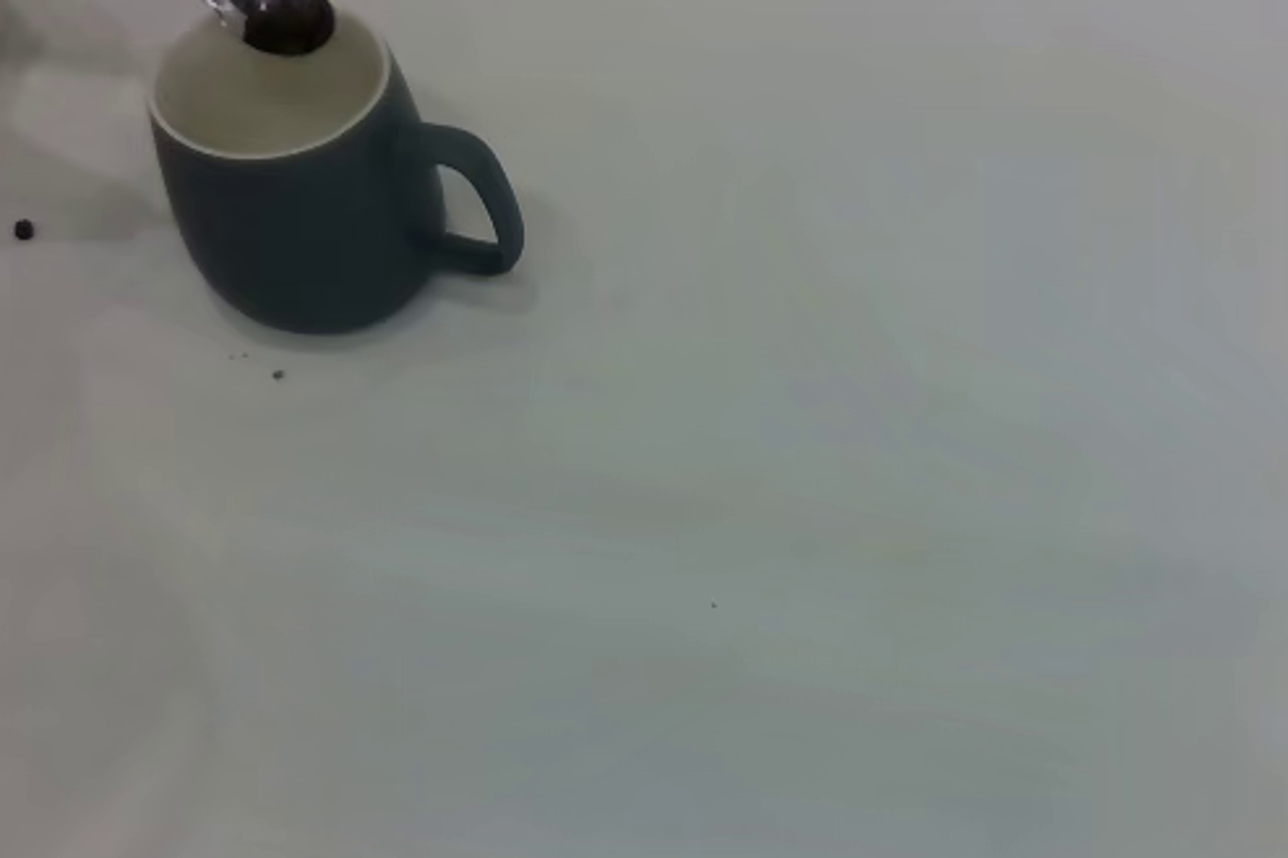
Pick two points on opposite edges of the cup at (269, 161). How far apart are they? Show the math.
Actual size ~ 9.0 cm
Opposite edges: (170, 202), (414, 103)
Apparent size = sqrt((414 - 170)**2 + (202 - 103)**2) = 263 px
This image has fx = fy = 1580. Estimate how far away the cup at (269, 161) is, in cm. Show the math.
Depth = focal length * actual size / apparent size = 1580 * 9.0 / 263 = 54.1 cm
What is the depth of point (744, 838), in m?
0.49
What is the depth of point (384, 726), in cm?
51.0
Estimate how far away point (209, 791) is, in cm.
50.0
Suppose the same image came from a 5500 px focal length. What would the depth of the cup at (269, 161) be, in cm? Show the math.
Depth = focal length * actual size / apparent size = 5500 * 9.0 / 263 = 188.2 cm
